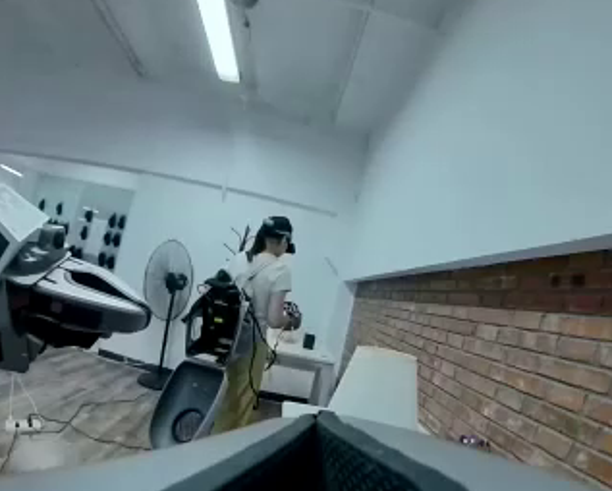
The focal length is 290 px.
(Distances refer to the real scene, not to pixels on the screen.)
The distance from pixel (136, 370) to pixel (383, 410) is 294 cm.
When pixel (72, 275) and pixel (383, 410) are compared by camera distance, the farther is pixel (383, 410).
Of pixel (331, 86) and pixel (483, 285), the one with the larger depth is pixel (331, 86).
